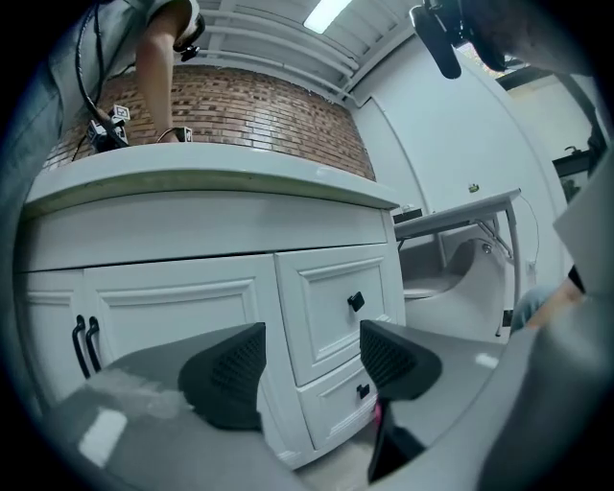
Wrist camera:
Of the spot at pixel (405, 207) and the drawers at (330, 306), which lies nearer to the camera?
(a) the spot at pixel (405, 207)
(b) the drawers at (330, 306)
b
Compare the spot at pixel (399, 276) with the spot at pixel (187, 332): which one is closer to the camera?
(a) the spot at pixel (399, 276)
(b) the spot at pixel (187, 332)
b
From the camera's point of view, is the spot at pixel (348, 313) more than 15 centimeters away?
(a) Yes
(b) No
a
